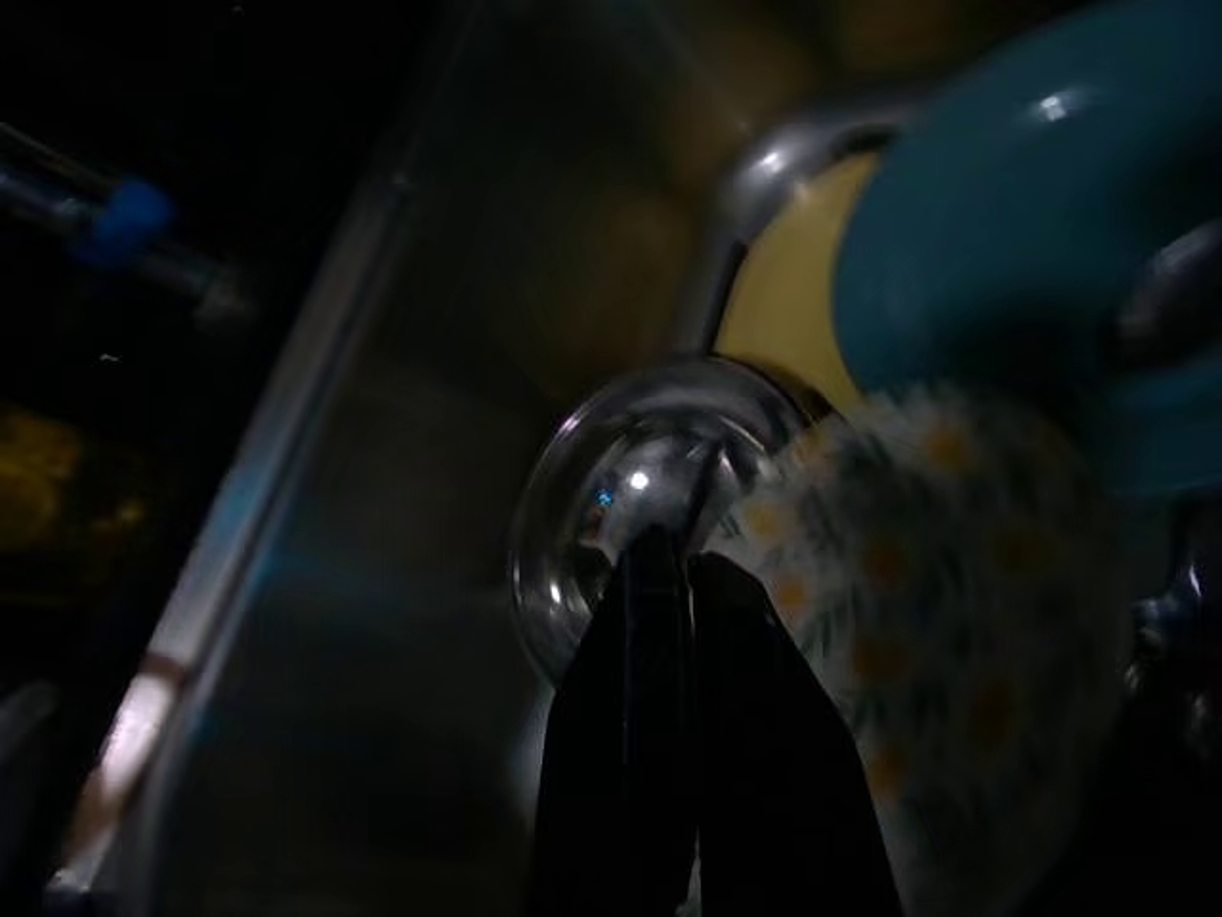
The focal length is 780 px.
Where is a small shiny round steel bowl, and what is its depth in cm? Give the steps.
Location: (676, 438)
Edges: (515, 600), (749, 367)
Span in the image = √((749 − 515)² + (600 − 367)²) = 330 px
Physical span ≈ 16.3 cm
Depth = focal length × physical span ÷ span in the image = 780 × 16.3 ÷ 330 = 38.5 cm
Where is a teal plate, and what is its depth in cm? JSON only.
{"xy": [1007, 224], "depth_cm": 34.1}
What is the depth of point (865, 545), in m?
0.211
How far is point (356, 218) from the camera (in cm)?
35.8
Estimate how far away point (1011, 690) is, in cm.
19.3
